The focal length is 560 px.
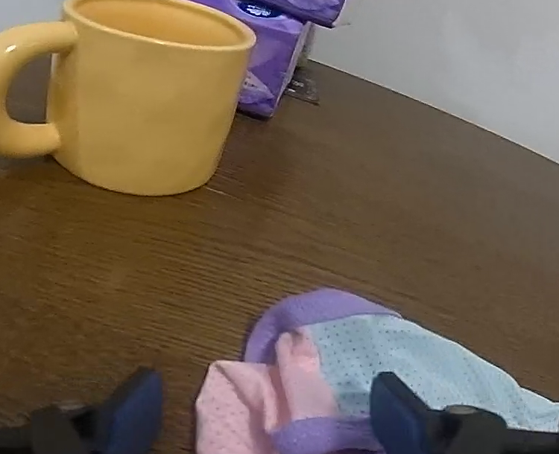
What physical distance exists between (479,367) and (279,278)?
93 mm

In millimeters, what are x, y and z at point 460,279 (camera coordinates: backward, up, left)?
(-290, -28, -99)

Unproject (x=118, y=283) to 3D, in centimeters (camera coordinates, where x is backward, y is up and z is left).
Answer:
(-20.6, -2.1, 6.2)

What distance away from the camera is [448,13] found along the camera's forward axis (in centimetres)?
54.5

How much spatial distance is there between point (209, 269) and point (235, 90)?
8.8 centimetres

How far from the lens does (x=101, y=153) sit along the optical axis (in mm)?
243

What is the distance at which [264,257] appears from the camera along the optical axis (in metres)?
0.25

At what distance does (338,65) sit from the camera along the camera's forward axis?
0.59 meters

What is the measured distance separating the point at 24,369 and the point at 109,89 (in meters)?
0.12

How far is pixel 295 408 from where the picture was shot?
158 mm

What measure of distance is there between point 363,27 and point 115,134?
0.41 metres

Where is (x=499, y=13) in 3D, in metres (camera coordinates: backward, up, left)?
(-0.537, 0.233, -0.238)

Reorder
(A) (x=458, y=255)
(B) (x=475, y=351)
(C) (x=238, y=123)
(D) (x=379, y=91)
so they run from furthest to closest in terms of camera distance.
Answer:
(D) (x=379, y=91)
(C) (x=238, y=123)
(A) (x=458, y=255)
(B) (x=475, y=351)

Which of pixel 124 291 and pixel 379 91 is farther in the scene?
pixel 379 91

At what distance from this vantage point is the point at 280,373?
0.564 ft

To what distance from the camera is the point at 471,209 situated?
0.37 metres

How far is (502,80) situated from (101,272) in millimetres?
517

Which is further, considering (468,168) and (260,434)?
(468,168)

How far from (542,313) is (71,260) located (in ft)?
0.82

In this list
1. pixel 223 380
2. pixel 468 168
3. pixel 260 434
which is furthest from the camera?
pixel 468 168

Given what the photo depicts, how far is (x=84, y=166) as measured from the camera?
248mm

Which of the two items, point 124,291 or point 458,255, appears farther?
point 458,255

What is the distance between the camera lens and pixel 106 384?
0.17m
